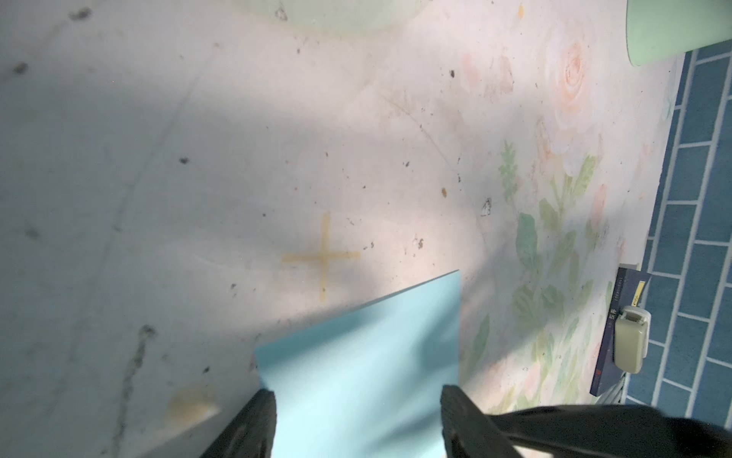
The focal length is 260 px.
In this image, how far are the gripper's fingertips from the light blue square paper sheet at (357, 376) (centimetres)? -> about 2.5 centimeters
